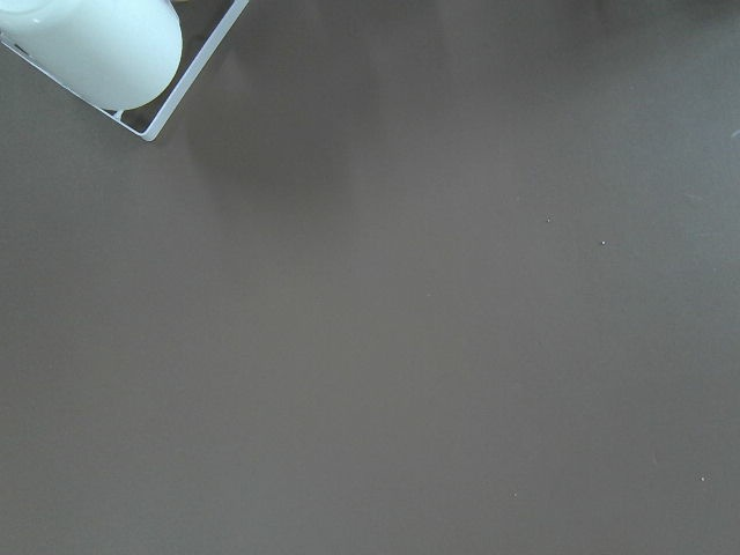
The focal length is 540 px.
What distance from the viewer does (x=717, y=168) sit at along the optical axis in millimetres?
384

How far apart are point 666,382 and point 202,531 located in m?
0.341

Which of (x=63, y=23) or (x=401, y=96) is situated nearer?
(x=63, y=23)

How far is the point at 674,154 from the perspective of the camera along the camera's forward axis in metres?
0.385

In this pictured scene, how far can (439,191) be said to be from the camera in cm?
38.4

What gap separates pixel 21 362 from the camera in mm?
380

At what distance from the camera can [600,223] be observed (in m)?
0.382

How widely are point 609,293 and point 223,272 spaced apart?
274 mm

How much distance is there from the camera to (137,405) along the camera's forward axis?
37.8 centimetres

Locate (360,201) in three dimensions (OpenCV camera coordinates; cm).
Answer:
(-0.7, -5.6, 38.4)

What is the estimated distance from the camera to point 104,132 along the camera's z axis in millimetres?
387

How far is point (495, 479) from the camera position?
37.5cm

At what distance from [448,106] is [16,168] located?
0.314 m

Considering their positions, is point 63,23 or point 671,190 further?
point 671,190

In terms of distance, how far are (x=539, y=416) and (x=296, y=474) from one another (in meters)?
0.175

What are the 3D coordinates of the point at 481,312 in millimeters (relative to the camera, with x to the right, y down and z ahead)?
(78, 23, 380)

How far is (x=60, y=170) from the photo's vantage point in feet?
1.266

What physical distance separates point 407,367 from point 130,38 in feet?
0.899

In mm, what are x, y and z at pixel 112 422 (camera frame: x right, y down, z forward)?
(-181, 100, 378)

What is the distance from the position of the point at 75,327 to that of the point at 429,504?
279mm
